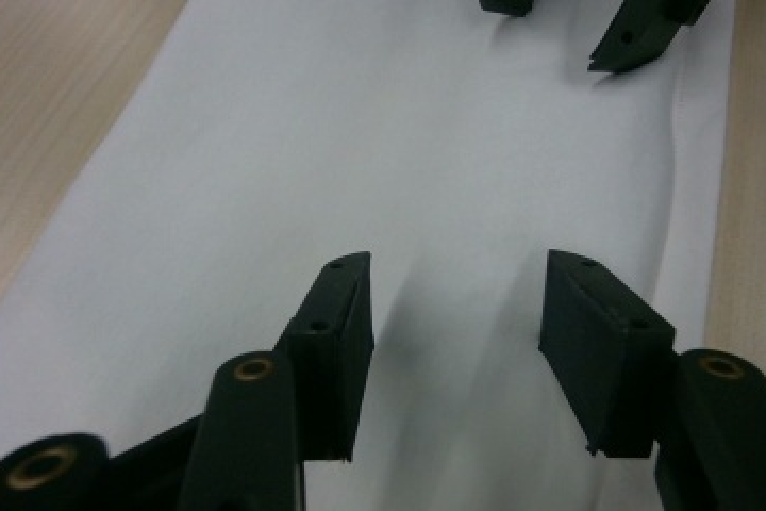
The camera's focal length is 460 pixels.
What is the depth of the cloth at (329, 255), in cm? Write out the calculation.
Actual span ≈ 20.4 cm
Edges: (32, 255), (707, 255)
Apparent span = 707 − 32 = 675 px
Distance from the camera = focal length × actual span / apparent span = 460 × 20.4 / 675 = 13.9 cm
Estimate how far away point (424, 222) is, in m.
0.115
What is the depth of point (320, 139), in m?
0.152
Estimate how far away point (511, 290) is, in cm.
9.8
